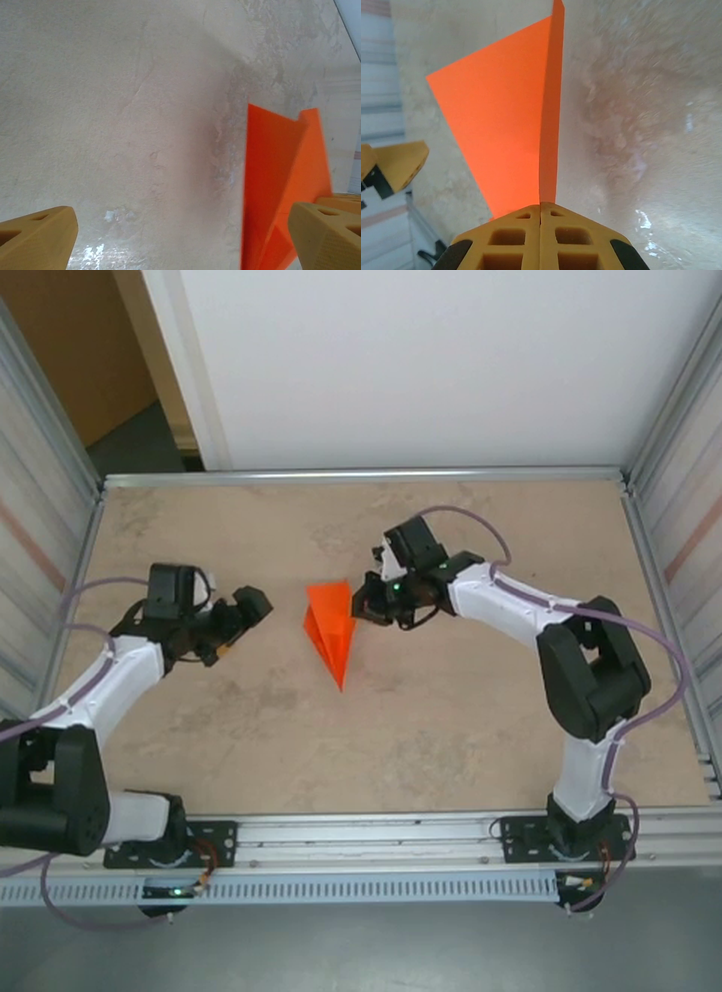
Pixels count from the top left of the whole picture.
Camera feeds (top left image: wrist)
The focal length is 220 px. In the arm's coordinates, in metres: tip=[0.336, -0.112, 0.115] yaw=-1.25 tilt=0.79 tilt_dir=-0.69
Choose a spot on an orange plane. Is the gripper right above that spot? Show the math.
Orange plane: pixel (282, 174)
Where the gripper would land: (95, 171)
Offset right in the image ≈ 0.111 m
Offset up in the image ≈ -0.002 m
Image right, in the arm's axes = (cos(yaw), sin(yaw)) = (cos(-1.25), sin(-1.25)) = (0.315, -0.949)
Image up, in the arm's axes = (-sin(yaw), cos(yaw)) = (0.949, 0.315)
Move = offset right × image right + offset up × image up = 0.111 × (0.315, -0.949) + (-0.002) × (0.949, 0.315) = (0.033, -0.106) m
Target = tip + move = (0.336, -0.112) + (0.033, -0.106) = (0.369, -0.218) m
Distance to move = √(0.033² + (-0.106)²) = 0.111 m
Lined up (within 0.02 m)? 0.111 ≥ 0.02, so no
